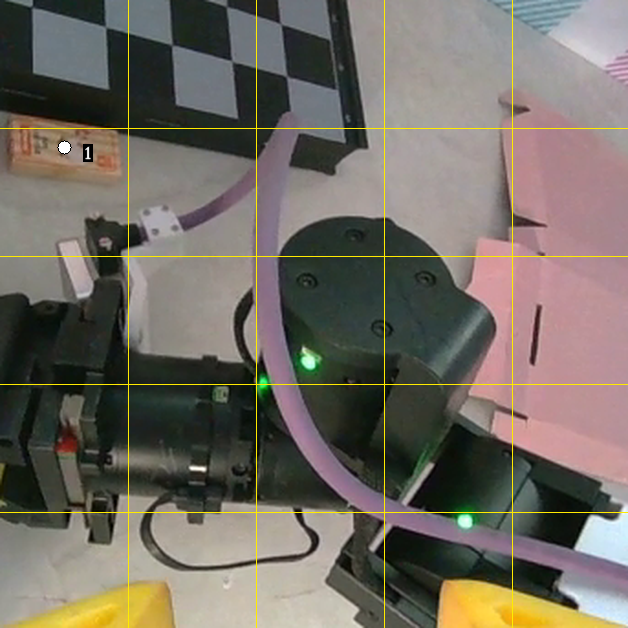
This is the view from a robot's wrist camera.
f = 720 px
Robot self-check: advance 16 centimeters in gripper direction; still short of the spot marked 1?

Yes.

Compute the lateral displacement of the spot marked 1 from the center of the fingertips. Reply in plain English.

Lining my fingers up with the spot marked 1 takes a sideways move of 13.0 centimeters left.

